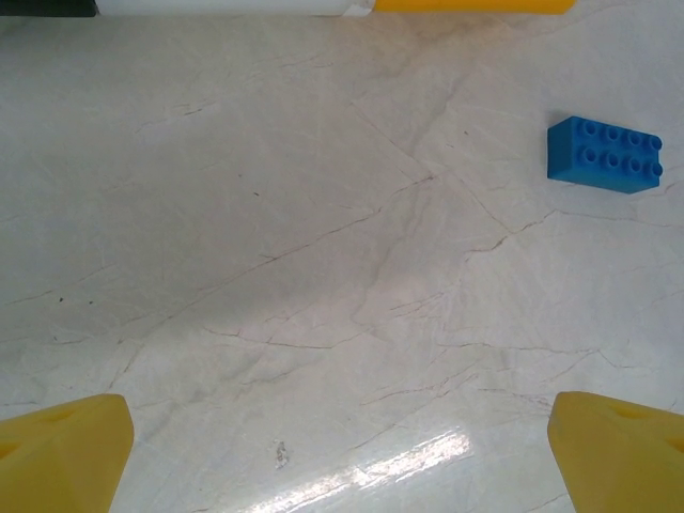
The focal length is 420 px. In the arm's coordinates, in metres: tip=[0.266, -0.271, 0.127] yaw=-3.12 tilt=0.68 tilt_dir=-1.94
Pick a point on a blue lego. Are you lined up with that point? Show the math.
Blue lego: at (594, 154)
Where the gripper would land if lowered straight down: (270, 370)
Gap right in the picture ≈ 0.175 m
Gap up in the picture ≈ 0.114 m
Picture right, in the arm's axes = (cos(yaw), sin(yaw)) = (cos(-3.12), sin(-3.12)) = (-1.000, -0.022)
Picture up, in the arm's axes = (-sin(yaw), cos(yaw)) = (0.022, -1.000)
Move = gap right × picture right + gap up × picture up = 0.175 × (-1.000, -0.022) + 0.114 × (0.022, -1.000) = (-0.172, -0.118) m
New position = tip + move = (0.266, -0.271) + (-0.172, -0.118) = (0.094, -0.389) m
Distance to move = √((-0.172)² + (-0.118)²) = 0.209 m
Lined up (within 0.02 m)? 0.209 ≥ 0.02, so no
